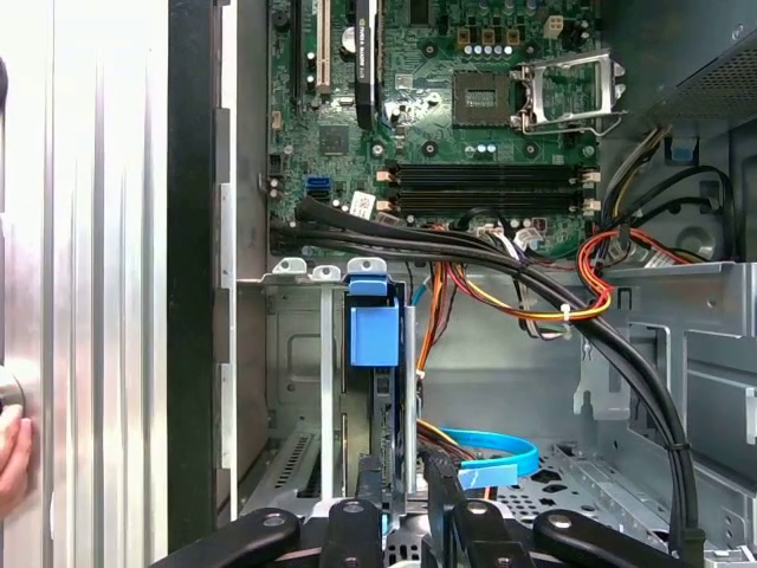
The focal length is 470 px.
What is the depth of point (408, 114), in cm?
35.0
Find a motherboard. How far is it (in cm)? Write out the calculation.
Location: (400, 123)
Edges: (270, 126), (595, 128)
Apparent size = √((595 − 270)² + (128 − 126)²) = 325 px
Physical size ≈ 23.6 cm
Distance = focal length × physical size / apparent size = 470 × 23.6 / 325 = 34.1 cm
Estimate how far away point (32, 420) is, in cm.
36.5
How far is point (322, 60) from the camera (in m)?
0.337
